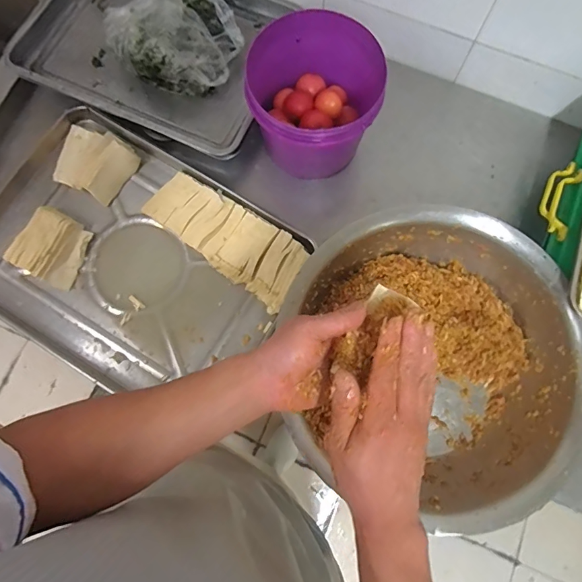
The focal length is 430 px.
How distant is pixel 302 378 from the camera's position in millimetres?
440

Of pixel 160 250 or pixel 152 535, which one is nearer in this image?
pixel 152 535

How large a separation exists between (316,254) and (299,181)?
258mm

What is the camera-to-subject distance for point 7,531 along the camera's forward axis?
0.327 m

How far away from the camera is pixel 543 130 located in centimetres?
86.9

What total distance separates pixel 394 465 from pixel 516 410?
45.1 centimetres

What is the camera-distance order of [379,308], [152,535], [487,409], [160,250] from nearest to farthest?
[152,535] < [379,308] < [487,409] < [160,250]

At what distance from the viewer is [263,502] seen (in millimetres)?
547

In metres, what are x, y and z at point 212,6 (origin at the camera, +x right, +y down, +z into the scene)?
(-0.151, -0.552, 0.816)

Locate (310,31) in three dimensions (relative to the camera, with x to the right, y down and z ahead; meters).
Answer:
(0.035, -0.450, 0.728)

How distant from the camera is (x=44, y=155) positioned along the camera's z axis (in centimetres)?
82.7

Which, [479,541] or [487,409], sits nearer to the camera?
[487,409]

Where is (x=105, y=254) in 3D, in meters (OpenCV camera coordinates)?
(-0.356, -0.071, 0.826)

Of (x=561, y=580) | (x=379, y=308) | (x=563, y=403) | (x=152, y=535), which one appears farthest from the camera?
(x=561, y=580)

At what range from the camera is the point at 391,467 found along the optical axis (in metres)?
0.369

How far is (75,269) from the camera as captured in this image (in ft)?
2.648

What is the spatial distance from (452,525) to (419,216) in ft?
1.491

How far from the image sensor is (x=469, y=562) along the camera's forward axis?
4.525 ft

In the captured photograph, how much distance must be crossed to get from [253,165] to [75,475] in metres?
0.646

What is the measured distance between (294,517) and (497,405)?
0.404 metres

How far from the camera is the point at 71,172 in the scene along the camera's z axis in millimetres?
815

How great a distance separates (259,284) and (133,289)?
24.3 centimetres

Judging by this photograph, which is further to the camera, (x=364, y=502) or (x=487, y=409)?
(x=487, y=409)
